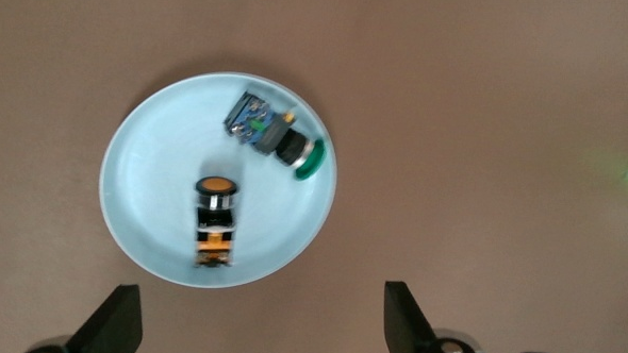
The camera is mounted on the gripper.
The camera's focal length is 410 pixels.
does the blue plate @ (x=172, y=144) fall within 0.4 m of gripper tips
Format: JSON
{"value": true}

